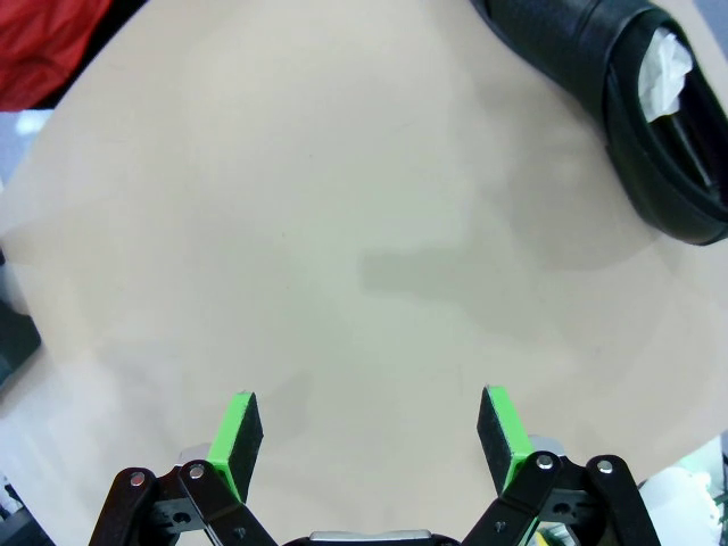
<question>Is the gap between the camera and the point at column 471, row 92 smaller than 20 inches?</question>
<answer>yes</answer>
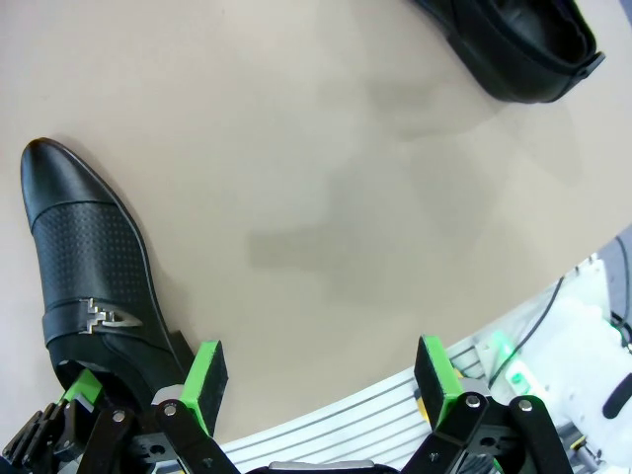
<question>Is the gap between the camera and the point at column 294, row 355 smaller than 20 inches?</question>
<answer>yes</answer>
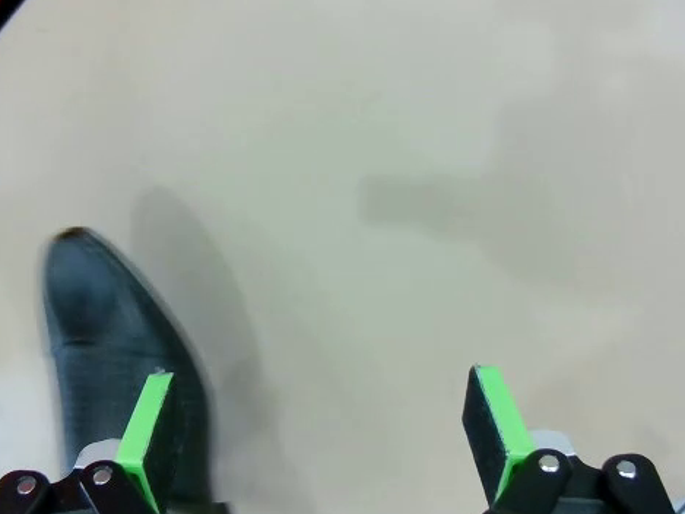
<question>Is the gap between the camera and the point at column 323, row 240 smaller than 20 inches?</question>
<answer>yes</answer>
